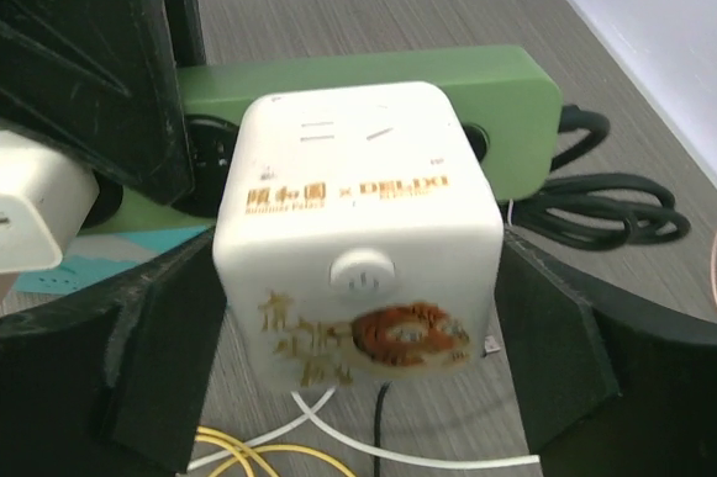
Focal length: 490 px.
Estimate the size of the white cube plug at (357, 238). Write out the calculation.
Physical size: about 7.2 cm
Edges: (342, 88), (372, 380)
Apparent size = sqrt((372 - 342)^2 + (380 - 88)^2) = 294 px
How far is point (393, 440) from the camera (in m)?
0.294
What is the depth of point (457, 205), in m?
0.091
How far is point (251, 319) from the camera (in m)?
0.098
